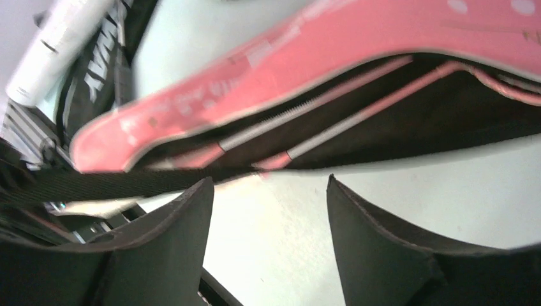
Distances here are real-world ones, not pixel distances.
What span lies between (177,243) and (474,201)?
12.19 inches

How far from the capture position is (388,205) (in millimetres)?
319

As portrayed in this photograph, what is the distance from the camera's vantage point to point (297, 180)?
0.367 meters

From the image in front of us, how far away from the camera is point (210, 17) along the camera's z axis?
426mm

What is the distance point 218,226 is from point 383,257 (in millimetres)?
379

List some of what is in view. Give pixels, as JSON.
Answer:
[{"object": "pink cover", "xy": [357, 44]}]

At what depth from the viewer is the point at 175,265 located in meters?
0.089

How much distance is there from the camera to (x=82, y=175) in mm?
164

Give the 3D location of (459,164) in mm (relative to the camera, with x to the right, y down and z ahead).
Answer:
(197, 12, 288)

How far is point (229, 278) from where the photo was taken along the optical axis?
41.9cm

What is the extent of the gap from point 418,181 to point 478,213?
64mm

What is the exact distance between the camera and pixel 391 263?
0.069 m

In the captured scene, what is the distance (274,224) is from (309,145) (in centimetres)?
12.4

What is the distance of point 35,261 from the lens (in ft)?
0.132

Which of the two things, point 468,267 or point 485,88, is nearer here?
point 468,267

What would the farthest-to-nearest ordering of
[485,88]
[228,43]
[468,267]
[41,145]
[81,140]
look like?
[41,145] → [228,43] → [81,140] → [485,88] → [468,267]

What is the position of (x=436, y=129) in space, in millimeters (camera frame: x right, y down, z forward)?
(176, -26, 293)

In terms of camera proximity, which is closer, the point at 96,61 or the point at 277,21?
the point at 277,21
